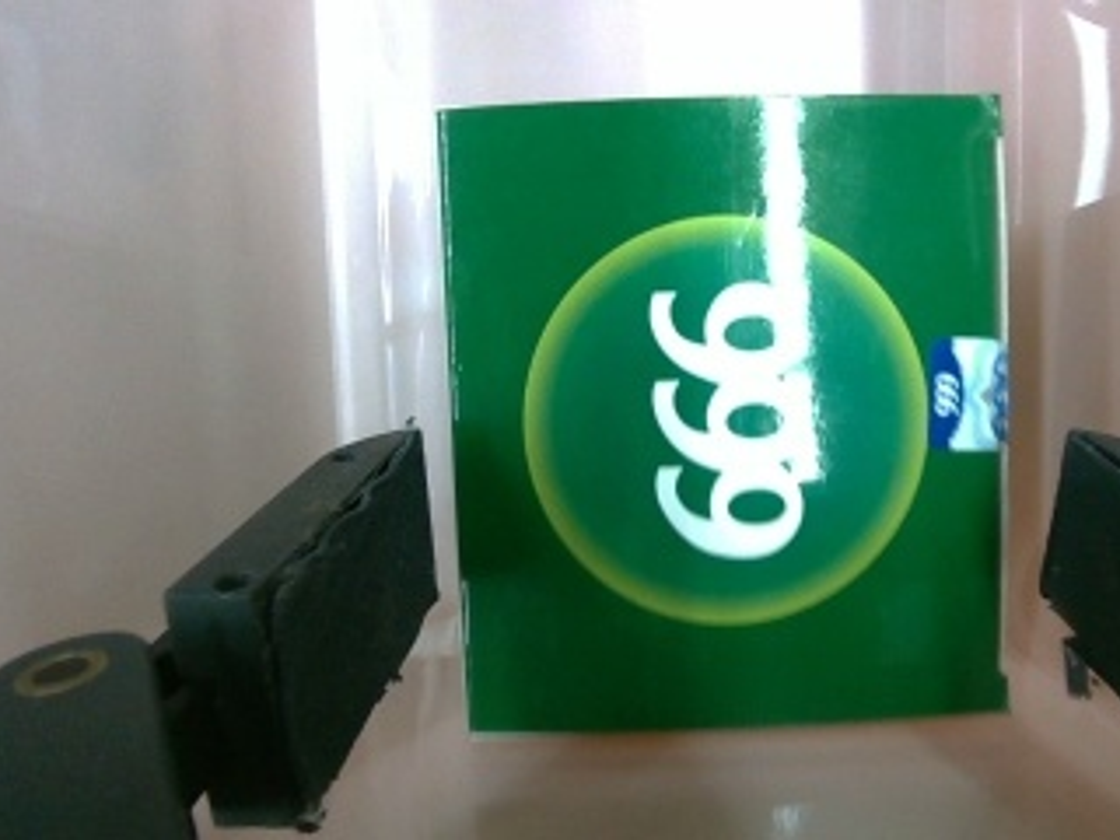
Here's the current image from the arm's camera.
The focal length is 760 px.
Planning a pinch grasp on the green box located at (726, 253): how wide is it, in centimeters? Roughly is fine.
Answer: Around 7 cm across.
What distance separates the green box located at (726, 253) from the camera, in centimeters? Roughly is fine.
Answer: Its depth is about 10 cm.
